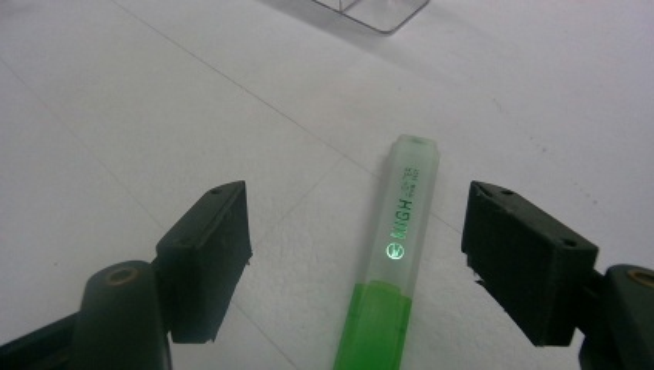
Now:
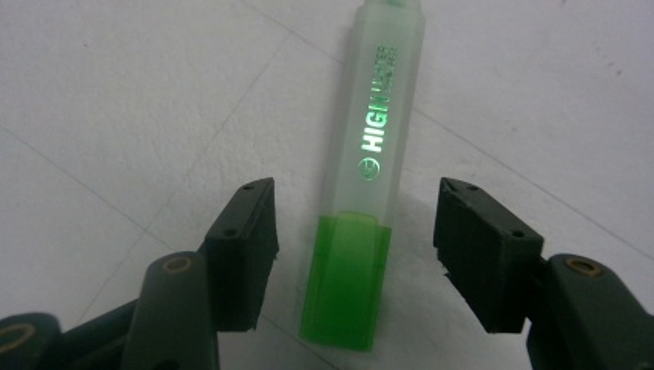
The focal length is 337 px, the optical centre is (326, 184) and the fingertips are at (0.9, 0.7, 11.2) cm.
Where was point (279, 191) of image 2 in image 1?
[324, 266]
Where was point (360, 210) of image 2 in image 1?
[387, 281]
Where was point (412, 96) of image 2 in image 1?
[430, 204]
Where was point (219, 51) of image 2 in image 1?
[292, 164]
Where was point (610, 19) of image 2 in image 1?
[580, 164]
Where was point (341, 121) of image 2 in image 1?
[376, 215]
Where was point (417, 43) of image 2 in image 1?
[433, 168]
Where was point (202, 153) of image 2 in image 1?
[270, 231]
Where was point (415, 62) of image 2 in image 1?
[432, 180]
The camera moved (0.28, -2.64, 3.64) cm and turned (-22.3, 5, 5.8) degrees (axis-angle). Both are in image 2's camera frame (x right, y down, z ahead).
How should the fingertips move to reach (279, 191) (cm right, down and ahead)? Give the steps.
Same point in image 1: (324, 266)
Lens distortion: small
Corrected for the turn = (324, 266) rotated by (22.3, -5, -5.8) degrees = (296, 134)
Parallax in y = 134 - 191 = -57 px
Pixels from centre = 134 - 184 = -50 px
Depth = (focal length · move down - pixels from centre · move ahead) / parallax = (337 · (-2.64) - (-50) · 3.64) / (-57) = (-889.68 - (-182)) / (-57) = -707.68 / (-57) = 12.4 cm
Right of the camera = (x - centre x) · depth / focal length = (279 - 326) · 12.4 / 337 = -1.7 cm
Down from the camera = (y - centre y) · depth / focal length = (191 - 184) · 12.4 / 337 = 0.3 cm
Offset = (right, down, depth) - fingertips = (-1.7, 0.3, 12.4) - (0.9, 0.7, 11.2) = (-2.6, -0.4, 1.2) cm
Is that point where the fingertips would close? maybe
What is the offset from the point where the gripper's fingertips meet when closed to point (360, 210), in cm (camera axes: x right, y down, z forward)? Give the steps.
Same point in image 1: (387, 281)
Lens distortion: small
Corrected for the turn = (387, 281) rotated by (22.3, -5, -5.8) degrees = (358, 142)
Parallax in y = 142 - 210 = -68 px
Pixels from centre = 142 - 184 = -42 px
Depth = (focal length · move down - pixels from centre · move ahead) / parallax = (337 · (-2.64) - (-42) · 3.64) / (-68) = (-889.68 - (-152.88)) / (-68) = -736.8 / (-68) = 10.8 cm
Right of the camera = (x - centre x) · depth / focal length = (360 - 326) · 10.8 / 337 = 1.1 cm
Down from the camera = (y - centre y) · depth / focal length = (210 - 184) · 10.8 / 337 = 0.8 cm
Offset = (right, down, depth) - fingertips = (1.1, 0.8, 10.8) - (0.9, 0.7, 11.2) = (0.2, 0.1, -0.4) cm
Is that point where the fingertips would close? yes
